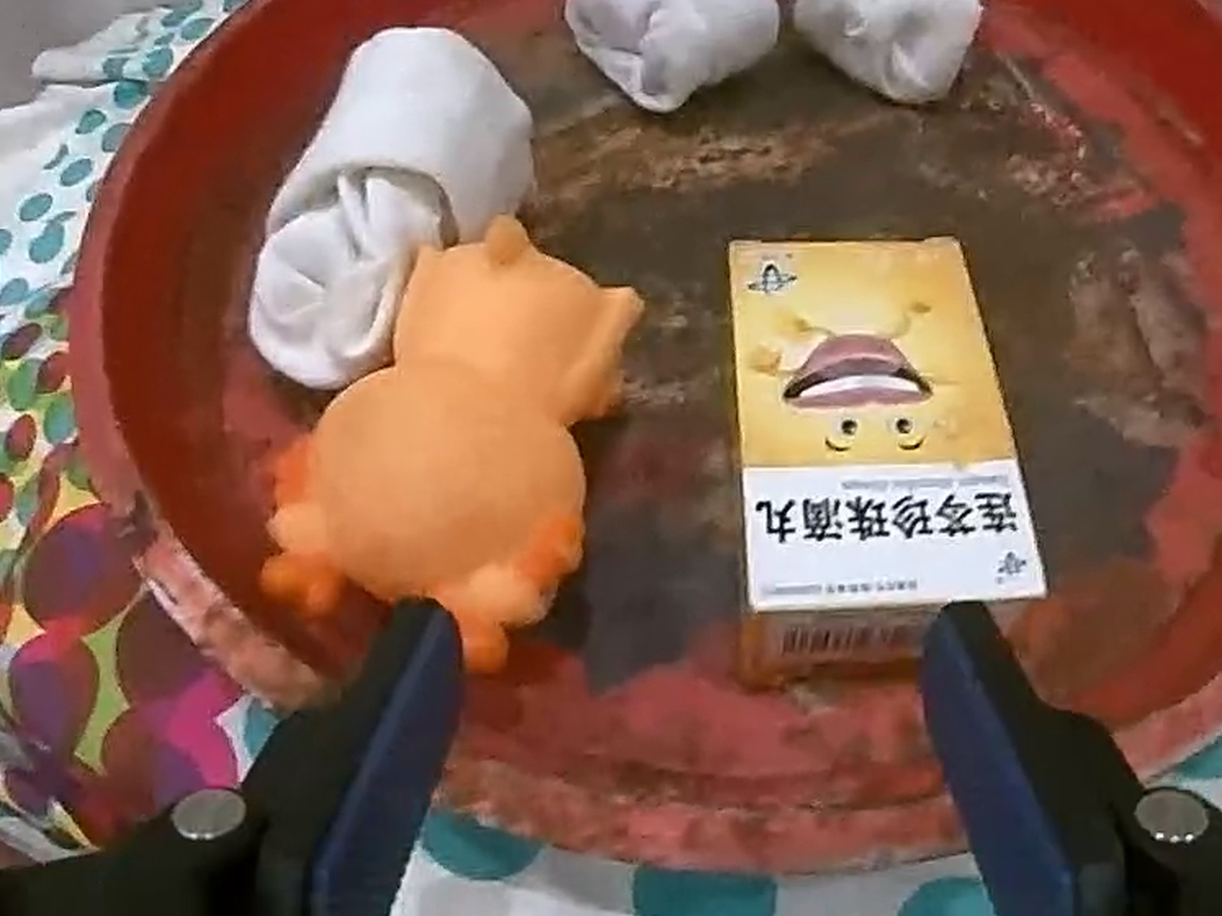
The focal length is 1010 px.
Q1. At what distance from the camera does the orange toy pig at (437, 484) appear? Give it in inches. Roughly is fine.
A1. 6 in

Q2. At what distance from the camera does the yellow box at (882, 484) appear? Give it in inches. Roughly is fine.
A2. 7 in

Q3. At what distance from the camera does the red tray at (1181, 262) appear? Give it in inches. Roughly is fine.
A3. 10 in

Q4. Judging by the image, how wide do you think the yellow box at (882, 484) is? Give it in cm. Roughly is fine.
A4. 5 cm

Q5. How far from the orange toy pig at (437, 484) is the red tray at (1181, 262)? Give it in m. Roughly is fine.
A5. 0.20 m

